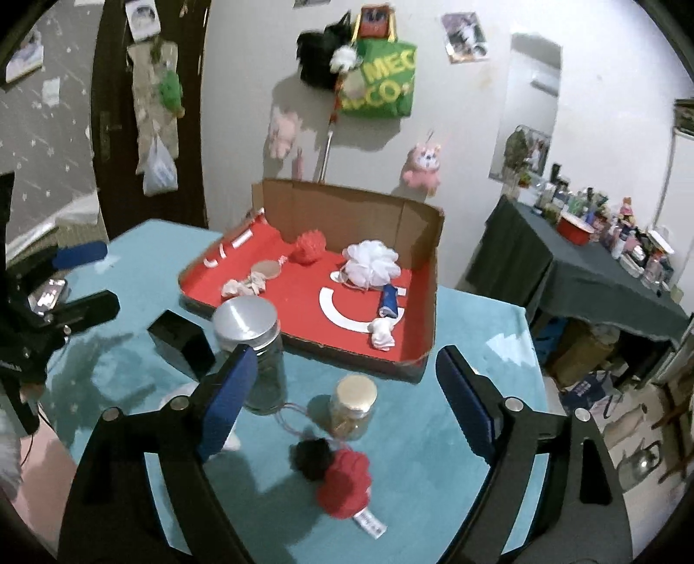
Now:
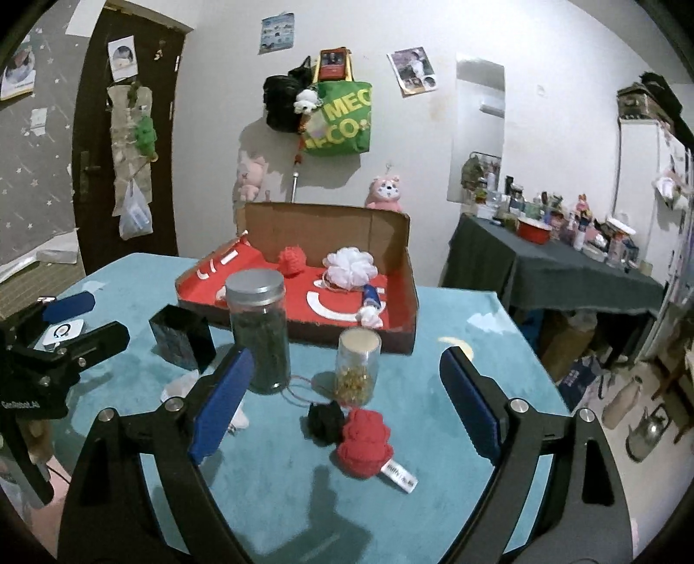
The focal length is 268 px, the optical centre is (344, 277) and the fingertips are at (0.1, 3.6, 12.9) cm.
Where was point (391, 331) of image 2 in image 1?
[401, 365]
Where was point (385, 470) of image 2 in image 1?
[358, 516]
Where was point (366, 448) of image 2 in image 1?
[345, 491]
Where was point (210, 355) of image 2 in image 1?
[208, 362]
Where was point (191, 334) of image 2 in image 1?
[189, 344]
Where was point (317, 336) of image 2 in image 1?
[321, 351]
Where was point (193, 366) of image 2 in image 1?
[191, 376]
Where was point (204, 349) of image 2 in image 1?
[202, 357]
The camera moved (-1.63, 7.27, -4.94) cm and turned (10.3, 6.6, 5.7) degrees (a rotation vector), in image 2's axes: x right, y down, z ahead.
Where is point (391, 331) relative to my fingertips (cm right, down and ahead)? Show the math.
Same point in image 1: (401, 365)
Lens distortion: small
Without the rotation = (401, 365) rotated by (-10.3, -6.6, -5.7) degrees = (384, 415)
Shift in y = 415 − 331 = 84 px
Pixels from centre = 415 − 277 = 138 px
Depth = (focal length × move down − pixels from centre × move ahead) / shift = (268 × 7.27 − 138 × (-4.94)) / 84 = (1948.36 − (-681.72)) / 84 = 2630.08 / 84 = 31.3 cm
Right of the camera ≈ 5.6 cm
Down from the camera ≈ 6.5 cm
Offset = (right, down, depth) − fingertips = (5.6, 6.5, 31.3) − (0.1, 3.6, 12.9) = (5.5, 2.9, 18.4) cm
Between the fingers? no
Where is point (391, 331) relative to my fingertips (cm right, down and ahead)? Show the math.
Same point in image 1: (401, 365)
Lens distortion: small
Without the rotation = (401, 365) rotated by (-10.3, -6.6, -5.7) degrees = (384, 415)
Shift in y = 415 − 331 = 84 px
Pixels from centre = 415 − 277 = 138 px
Depth = (focal length × move down − pixels from centre × move ahead) / shift = (268 × 7.27 − 138 × (-4.94)) / 84 = (1948.36 − (-681.72)) / 84 = 2630.08 / 84 = 31.3 cm
Right of the camera ≈ 5.7 cm
Down from the camera ≈ 6.5 cm
Offset = (right, down, depth) − fingertips = (5.7, 6.5, 31.3) − (0.1, 3.6, 12.9) = (5.6, 2.9, 18.4) cm
Between the fingers? no
